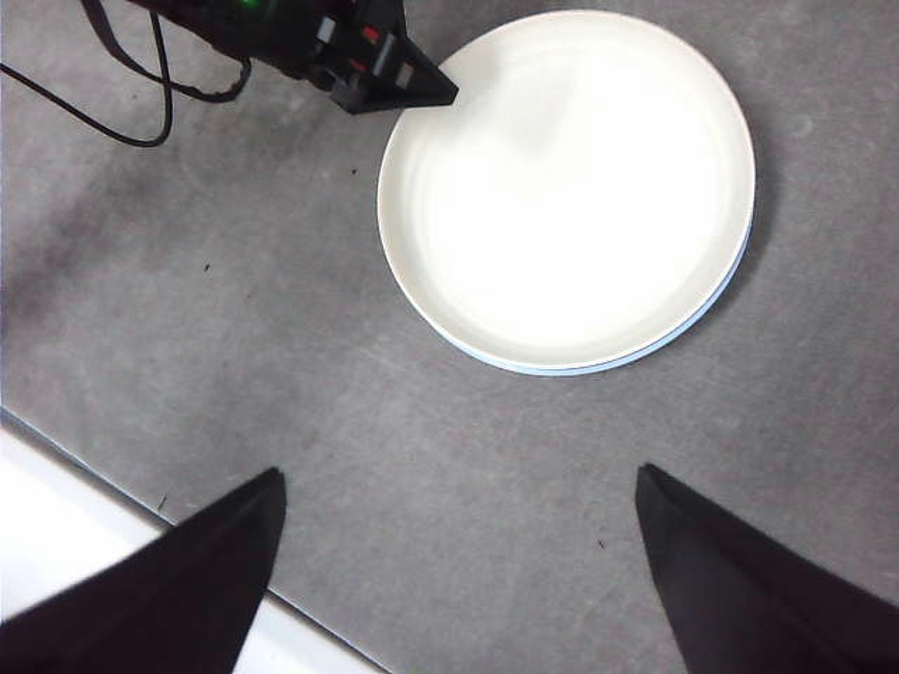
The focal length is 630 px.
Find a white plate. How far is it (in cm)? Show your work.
Position in the image: (566, 209)
Edges: (378, 193), (753, 193)
Apparent size = 753 - 378 = 375 px
Physical size ≈ 21.5 cm
Depth = focal length * physical size / apparent size = 630 * 21.5 / 375 = 36.1 cm
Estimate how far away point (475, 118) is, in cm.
40.4
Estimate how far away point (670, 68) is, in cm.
37.0
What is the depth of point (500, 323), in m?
0.365
